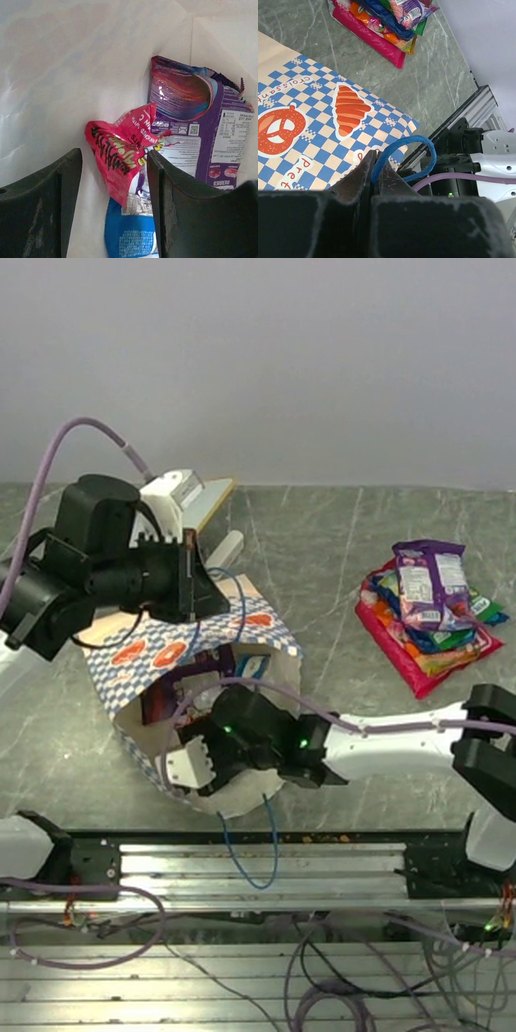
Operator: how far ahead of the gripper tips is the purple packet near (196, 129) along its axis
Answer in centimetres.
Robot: About 5.5 cm, forward only.
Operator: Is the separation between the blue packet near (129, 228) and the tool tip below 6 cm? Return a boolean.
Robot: false
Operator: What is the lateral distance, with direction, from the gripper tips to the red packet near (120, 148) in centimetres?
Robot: My estimate is 0.2 cm to the right.
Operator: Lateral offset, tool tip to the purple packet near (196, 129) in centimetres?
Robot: Maybe 7.9 cm to the right.
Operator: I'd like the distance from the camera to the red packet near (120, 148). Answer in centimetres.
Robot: Its depth is about 15.5 cm.
